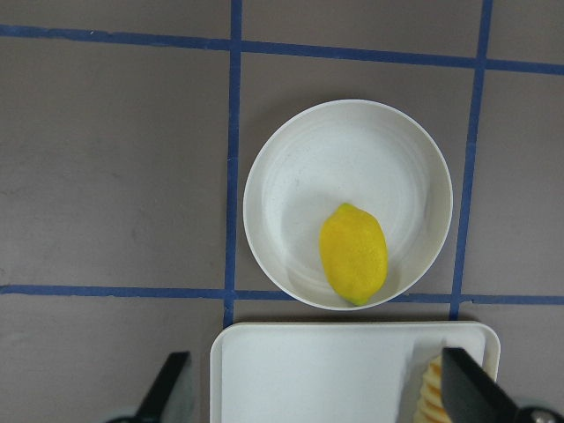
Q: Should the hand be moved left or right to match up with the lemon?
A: Right for the lemon.
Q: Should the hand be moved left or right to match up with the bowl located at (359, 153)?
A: Right for the bowl.
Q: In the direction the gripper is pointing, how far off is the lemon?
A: I'd say 19.6 centimetres.
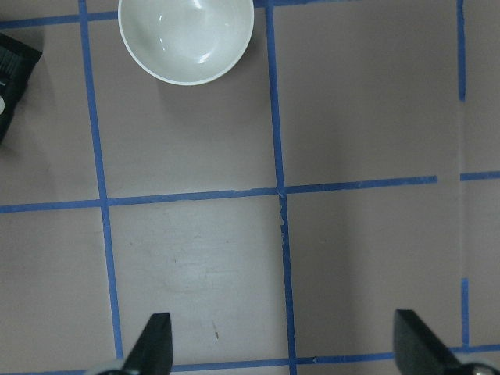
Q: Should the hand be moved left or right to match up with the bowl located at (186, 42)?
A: Left for the bowl.
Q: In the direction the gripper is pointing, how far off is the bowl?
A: I'd say 33.0 centimetres.
